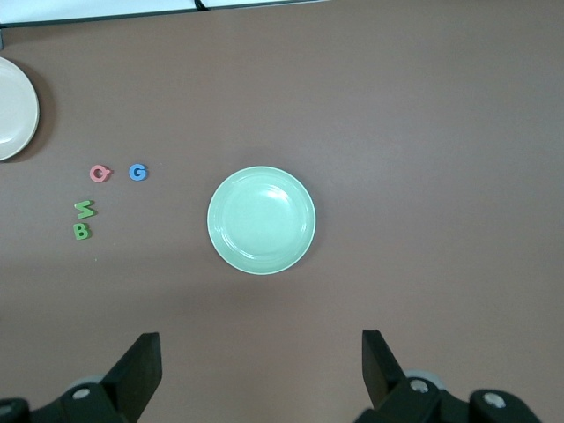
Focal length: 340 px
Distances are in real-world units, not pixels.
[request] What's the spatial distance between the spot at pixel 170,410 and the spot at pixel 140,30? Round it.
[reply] ~0.73 m
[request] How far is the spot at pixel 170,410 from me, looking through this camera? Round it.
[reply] ~0.66 m
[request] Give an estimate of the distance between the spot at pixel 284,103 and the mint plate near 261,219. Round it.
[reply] ~0.22 m
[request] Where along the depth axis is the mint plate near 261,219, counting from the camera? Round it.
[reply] ~0.64 m
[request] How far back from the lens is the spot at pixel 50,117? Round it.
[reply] ~0.65 m
